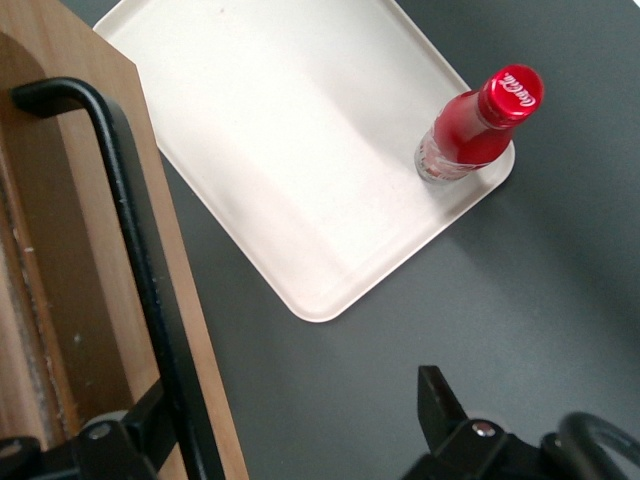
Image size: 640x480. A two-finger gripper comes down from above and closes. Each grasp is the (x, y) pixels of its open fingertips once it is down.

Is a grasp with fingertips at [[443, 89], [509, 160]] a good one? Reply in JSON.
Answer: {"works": true}

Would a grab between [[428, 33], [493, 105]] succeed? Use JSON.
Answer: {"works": false, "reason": "finger_hits_object"}

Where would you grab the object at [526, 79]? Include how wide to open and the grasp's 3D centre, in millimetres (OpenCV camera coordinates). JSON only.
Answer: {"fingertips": [[458, 80], [512, 149]], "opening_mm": 53, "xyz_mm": [96, -75, 229]}

